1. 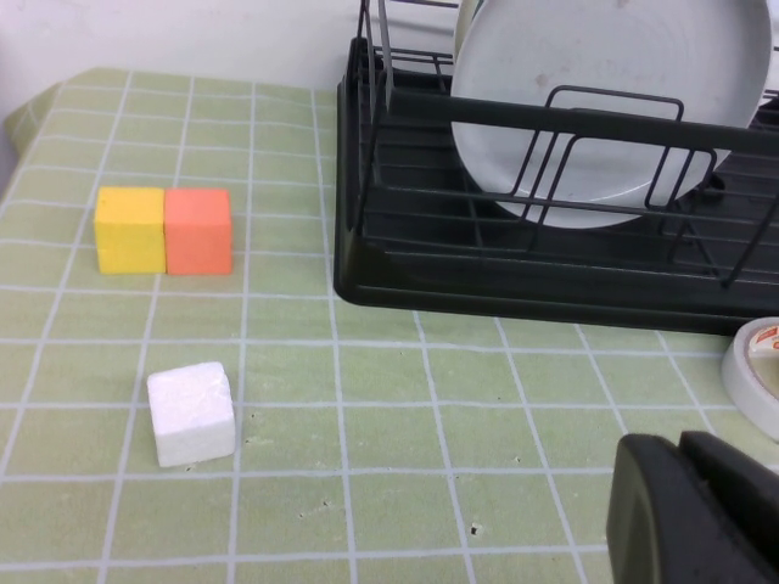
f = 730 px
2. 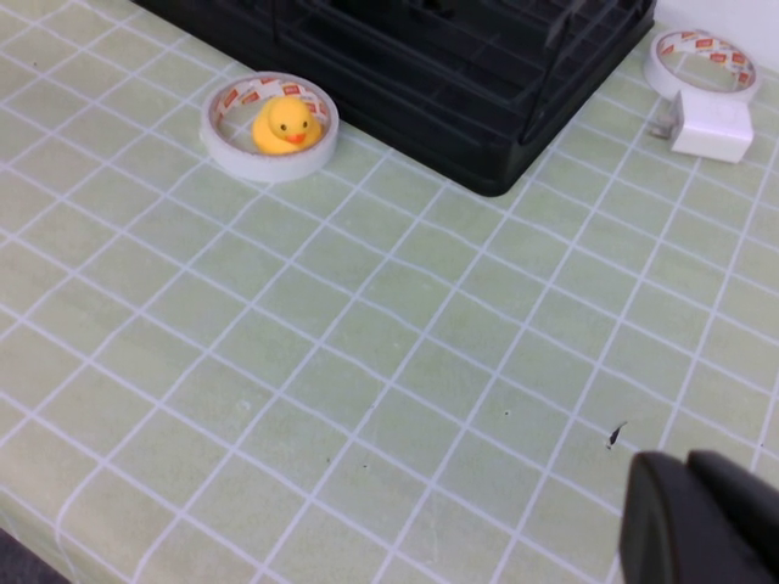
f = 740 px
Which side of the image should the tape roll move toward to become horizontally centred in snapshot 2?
right
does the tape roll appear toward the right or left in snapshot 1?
right
